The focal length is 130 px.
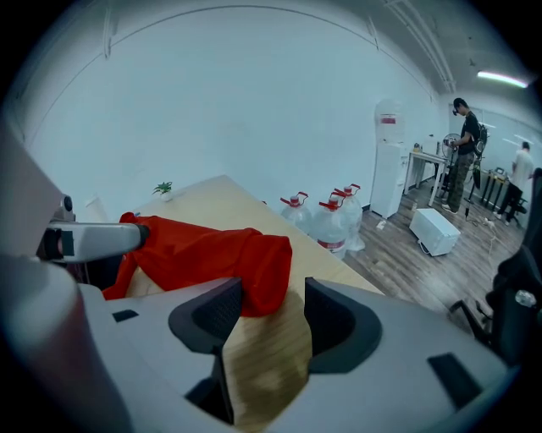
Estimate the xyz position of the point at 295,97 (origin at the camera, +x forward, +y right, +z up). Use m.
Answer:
(0.705, 0.162, 0.837)

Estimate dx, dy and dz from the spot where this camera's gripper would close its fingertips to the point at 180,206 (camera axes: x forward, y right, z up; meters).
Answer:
(0.295, -0.319, 0.087)

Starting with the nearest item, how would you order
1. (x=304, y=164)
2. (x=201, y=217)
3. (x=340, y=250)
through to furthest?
(x=201, y=217), (x=340, y=250), (x=304, y=164)

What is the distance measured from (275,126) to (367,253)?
4.190ft

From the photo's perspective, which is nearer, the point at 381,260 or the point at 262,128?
the point at 262,128

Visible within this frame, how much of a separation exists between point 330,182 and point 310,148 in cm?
37.7

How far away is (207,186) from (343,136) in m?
1.150

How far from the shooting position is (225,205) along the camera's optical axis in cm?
34.0

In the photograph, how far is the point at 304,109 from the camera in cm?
76.0

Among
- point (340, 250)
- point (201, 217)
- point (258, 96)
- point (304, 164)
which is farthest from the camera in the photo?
point (304, 164)

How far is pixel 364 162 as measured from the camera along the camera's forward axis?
1122 mm

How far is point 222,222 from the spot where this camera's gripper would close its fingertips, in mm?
186

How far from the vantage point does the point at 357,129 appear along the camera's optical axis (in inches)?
36.89

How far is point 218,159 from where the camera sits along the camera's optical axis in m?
0.764

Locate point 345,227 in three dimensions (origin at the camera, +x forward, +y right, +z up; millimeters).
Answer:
(786, 486, -79)

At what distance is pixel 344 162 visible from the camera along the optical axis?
1.050 meters

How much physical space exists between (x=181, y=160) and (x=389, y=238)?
6.274ft

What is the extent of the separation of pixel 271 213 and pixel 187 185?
31.02 inches

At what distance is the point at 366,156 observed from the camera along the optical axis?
1096mm

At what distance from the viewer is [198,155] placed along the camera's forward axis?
0.712 metres

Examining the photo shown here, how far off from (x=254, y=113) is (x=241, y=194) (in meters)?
0.675

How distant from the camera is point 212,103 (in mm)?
594

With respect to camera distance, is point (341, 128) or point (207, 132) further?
point (341, 128)

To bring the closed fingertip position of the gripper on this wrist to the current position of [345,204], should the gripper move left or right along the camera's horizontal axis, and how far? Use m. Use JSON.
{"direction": "right", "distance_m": 0.504}

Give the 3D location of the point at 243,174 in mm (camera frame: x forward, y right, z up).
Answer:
(858, -199, 290)

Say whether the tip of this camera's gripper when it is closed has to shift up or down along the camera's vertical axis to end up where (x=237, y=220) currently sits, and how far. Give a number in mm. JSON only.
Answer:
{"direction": "up", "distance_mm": 44}

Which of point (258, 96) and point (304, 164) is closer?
point (258, 96)
